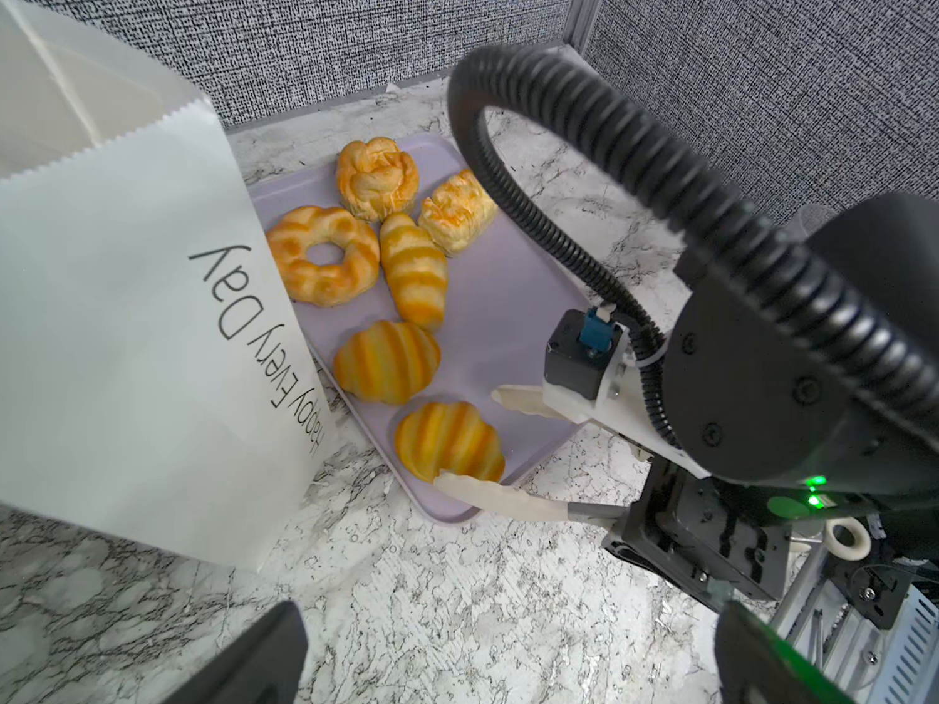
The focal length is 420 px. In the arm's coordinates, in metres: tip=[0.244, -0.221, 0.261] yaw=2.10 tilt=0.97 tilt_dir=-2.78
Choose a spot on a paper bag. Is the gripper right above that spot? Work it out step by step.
Paper bag: pixel (81, 326)
Where the gripper would land: (423, 623)
Error right in the picture ≈ -0.113 m
Error up in the picture ≈ 0.068 m
Picture right, in the arm's axes = (cos(yaw), sin(yaw)) = (cos(2.10), sin(2.10)) = (-0.505, 0.863)
Picture up, in the arm's axes = (-sin(yaw), cos(yaw)) = (-0.863, -0.505)
Move = error right × picture right + error up × picture up = -0.113 × (-0.505, 0.863) + 0.068 × (-0.863, -0.505) = (-0.002, -0.132) m
New position = tip + move = (0.244, -0.221) + (-0.002, -0.132) = (0.242, -0.353) m
Length of the move = √((-0.002)² + (-0.132)²) = 0.132 m
Lined up (within 0.02 m)? 0.132 ≥ 0.02, so no
